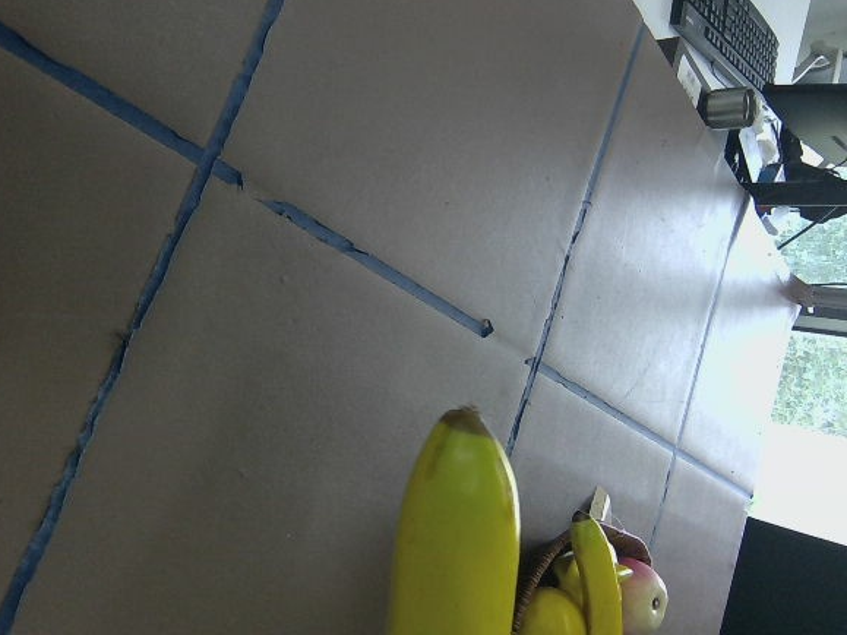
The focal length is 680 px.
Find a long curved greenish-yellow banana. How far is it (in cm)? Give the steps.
Position in the image: (594, 558)
Edge pixels: (581, 577), (615, 570)
Size in pixels = sqrt((615 - 581)^2 + (577 - 570)^2) = 35 px
Physical size ≈ 3.2 cm
Depth = focal length * physical size / size in pixels = 680 * 3.2 / 35 = 62.2 cm
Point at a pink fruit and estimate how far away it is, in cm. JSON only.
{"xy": [644, 590], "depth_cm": 71.3}
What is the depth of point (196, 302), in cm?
39.7
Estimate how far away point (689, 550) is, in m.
1.012
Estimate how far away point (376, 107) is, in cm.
48.0
